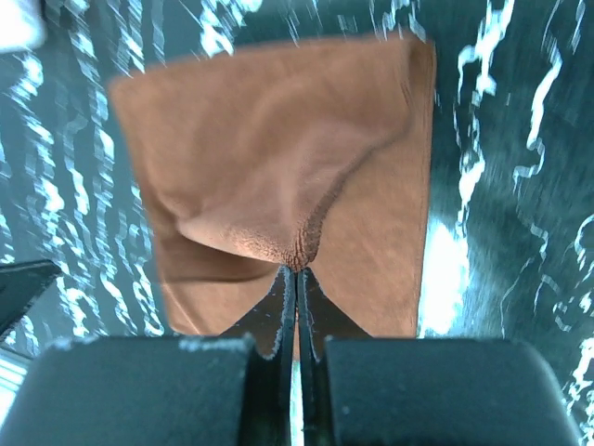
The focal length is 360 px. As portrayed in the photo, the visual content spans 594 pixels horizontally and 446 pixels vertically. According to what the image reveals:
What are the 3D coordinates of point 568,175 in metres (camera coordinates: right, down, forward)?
(0.188, -0.036, 0.252)

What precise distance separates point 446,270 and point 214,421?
0.302 m

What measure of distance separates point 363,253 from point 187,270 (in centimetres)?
20.1

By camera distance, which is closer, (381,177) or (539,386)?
(539,386)

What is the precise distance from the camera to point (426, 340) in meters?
0.035

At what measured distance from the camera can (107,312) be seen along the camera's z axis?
49.0cm

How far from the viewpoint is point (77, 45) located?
1.243 ft

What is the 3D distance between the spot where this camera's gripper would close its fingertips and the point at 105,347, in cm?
11.6

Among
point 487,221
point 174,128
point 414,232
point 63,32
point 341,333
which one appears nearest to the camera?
point 341,333

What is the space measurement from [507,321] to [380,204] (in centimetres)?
14.1

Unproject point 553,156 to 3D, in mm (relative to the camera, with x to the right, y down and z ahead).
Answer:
(177, -49, 252)

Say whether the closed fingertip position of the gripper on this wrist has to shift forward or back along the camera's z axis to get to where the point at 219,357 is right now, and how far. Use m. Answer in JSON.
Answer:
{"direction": "back", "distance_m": 0.116}

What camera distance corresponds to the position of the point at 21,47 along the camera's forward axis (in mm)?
379

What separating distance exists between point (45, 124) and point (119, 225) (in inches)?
5.89

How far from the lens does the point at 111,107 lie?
38.5cm

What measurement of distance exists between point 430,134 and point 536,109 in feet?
0.232

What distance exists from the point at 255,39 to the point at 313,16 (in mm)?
53

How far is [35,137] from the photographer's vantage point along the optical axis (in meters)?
0.444

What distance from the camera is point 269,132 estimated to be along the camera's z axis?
31.5 cm

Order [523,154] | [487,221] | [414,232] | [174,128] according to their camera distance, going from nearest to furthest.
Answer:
[523,154] → [487,221] → [414,232] → [174,128]

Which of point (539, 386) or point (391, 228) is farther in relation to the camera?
point (391, 228)

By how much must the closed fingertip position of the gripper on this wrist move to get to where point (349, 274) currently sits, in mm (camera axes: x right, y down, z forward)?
(47, 24, 186)

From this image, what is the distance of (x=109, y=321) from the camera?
494mm

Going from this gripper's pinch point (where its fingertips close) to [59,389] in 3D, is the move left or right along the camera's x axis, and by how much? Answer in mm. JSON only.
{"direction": "left", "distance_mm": 19}

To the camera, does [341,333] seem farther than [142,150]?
No

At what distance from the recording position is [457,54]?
25.6 cm

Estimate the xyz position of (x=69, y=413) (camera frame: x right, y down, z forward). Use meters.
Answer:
(-0.020, 0.016, 0.030)
